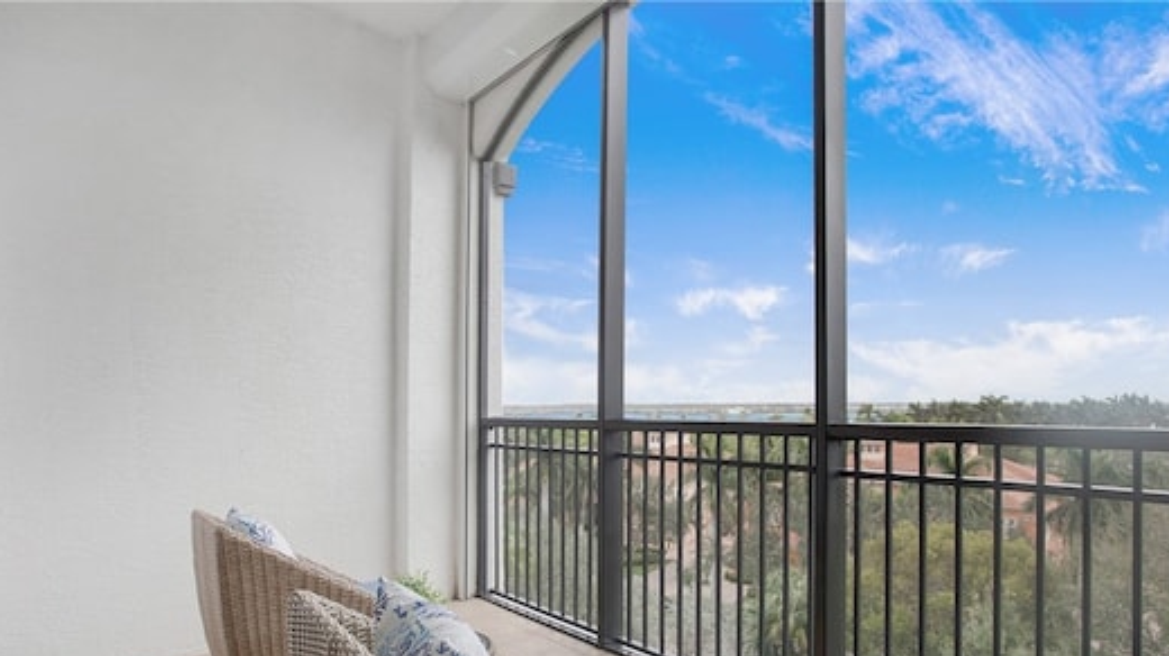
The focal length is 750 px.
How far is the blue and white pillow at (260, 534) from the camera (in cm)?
221.7
